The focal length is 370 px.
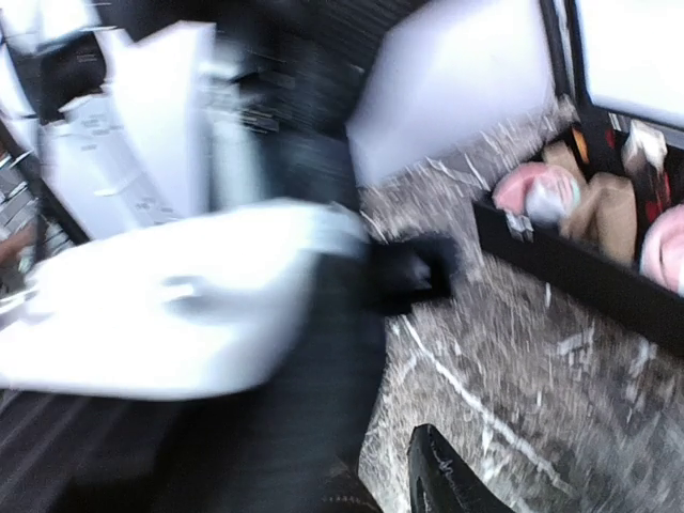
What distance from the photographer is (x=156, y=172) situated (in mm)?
591

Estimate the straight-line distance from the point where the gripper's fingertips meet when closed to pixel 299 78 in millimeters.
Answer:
104

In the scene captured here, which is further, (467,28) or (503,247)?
(467,28)

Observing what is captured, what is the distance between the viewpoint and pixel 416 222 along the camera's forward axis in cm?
49.9

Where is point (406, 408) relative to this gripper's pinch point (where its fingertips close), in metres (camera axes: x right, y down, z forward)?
(0.066, 0.084, 0.211)

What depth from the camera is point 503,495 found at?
0.21 meters

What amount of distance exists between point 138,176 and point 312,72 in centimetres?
32.4

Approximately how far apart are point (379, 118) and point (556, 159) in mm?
326

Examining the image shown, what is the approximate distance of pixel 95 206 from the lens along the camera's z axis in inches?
22.65

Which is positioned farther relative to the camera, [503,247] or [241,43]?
[503,247]

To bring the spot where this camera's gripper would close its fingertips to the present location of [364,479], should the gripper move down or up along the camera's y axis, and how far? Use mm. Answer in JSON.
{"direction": "down", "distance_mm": 133}

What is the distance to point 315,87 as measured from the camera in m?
0.10

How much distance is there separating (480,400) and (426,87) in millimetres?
530

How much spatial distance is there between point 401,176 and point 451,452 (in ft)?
1.88

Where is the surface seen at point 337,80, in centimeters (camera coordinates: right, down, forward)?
(0.1, -5.1, 9.9)

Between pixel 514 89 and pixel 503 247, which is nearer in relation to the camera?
pixel 503 247

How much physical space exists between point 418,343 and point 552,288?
0.15m

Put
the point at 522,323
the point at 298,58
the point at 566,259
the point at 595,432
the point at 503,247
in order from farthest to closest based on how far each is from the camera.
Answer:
the point at 503,247, the point at 522,323, the point at 566,259, the point at 595,432, the point at 298,58

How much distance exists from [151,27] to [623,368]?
386 mm

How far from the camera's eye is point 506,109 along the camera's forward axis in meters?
0.64

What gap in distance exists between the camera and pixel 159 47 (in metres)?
0.48

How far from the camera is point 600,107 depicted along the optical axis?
1.225 feet

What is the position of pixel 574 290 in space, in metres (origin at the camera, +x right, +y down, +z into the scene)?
(0.229, 0.031, 0.294)

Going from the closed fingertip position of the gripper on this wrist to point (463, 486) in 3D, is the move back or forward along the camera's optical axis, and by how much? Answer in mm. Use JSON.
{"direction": "back", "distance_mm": 32}

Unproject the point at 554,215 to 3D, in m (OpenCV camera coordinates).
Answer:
(0.206, -0.039, 0.296)

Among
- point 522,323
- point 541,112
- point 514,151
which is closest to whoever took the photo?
point 522,323

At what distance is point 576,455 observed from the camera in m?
0.21
